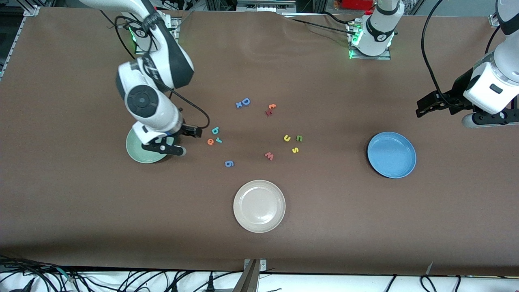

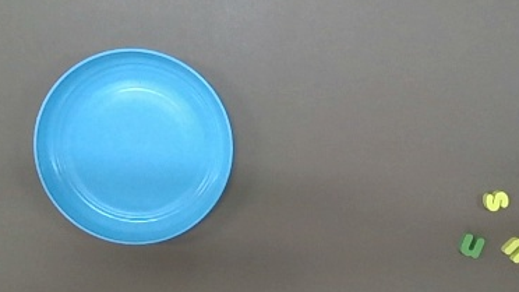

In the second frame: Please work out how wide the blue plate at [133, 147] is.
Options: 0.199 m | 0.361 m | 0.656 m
0.199 m
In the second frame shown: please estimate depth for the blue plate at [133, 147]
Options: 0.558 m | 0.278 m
0.558 m
